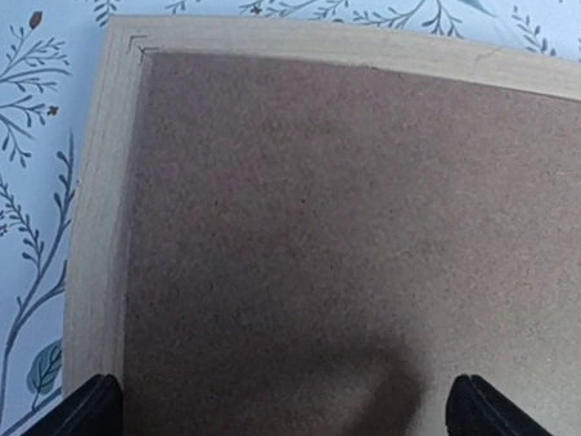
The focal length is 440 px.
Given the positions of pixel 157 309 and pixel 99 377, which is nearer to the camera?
pixel 99 377

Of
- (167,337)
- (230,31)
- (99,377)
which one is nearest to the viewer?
(99,377)

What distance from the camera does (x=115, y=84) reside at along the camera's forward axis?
0.128 meters

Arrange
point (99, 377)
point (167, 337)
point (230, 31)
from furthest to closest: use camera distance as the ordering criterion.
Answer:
point (230, 31) → point (167, 337) → point (99, 377)

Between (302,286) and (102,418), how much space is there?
0.062 m

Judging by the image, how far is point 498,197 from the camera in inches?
5.00

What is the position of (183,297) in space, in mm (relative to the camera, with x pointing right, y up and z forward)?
(-29, -22, 116)

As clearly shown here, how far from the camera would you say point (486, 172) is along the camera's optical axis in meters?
0.128

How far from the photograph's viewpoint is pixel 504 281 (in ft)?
0.401

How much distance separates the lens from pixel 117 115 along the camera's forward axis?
0.126m

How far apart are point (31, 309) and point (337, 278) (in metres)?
0.098

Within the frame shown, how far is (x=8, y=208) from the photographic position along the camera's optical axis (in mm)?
130

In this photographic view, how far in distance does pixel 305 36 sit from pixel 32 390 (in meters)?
0.147

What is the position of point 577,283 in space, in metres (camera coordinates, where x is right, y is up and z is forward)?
(0.095, -0.024, 0.124)

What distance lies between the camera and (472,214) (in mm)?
125

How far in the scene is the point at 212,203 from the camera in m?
0.122

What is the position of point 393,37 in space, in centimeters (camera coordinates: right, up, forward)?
(3.5, 6.0, 13.6)

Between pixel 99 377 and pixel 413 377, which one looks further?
pixel 413 377

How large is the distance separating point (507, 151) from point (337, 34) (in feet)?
0.224

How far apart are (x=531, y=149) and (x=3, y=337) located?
0.615 feet

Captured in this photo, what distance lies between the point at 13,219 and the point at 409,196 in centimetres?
12.9

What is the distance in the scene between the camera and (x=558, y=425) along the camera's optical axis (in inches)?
4.54
